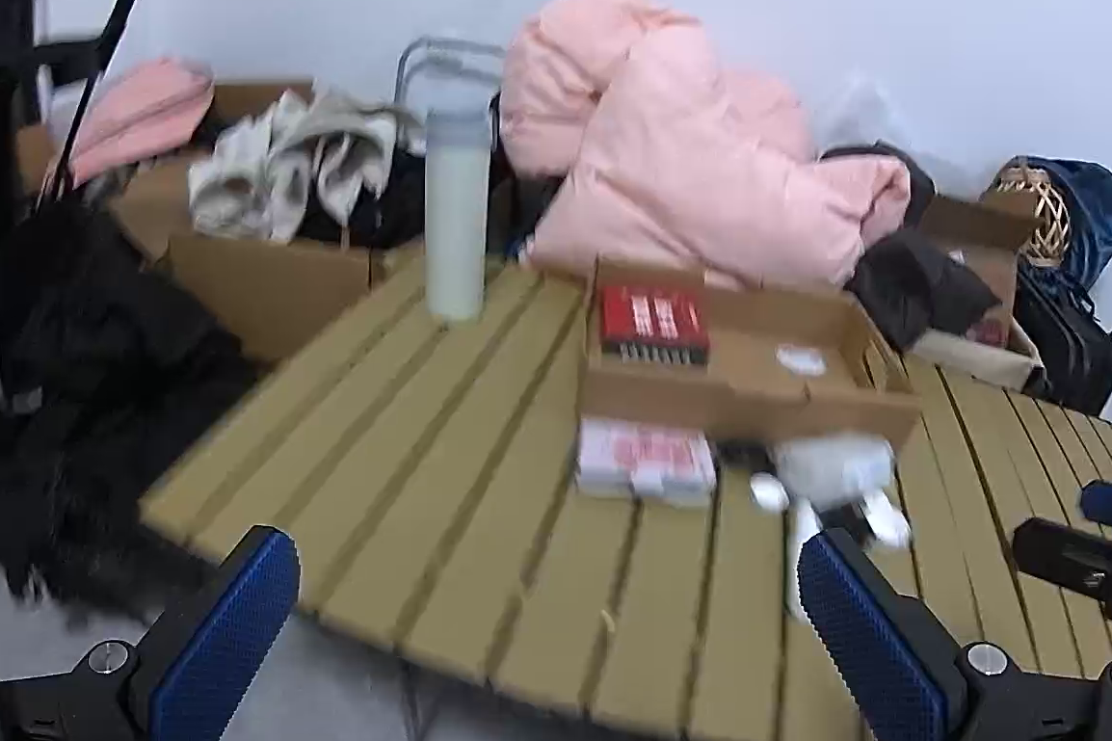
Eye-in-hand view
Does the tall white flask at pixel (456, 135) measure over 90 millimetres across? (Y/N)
N
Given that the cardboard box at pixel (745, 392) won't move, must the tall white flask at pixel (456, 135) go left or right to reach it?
right
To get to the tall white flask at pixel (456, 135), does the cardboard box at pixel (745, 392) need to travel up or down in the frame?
up
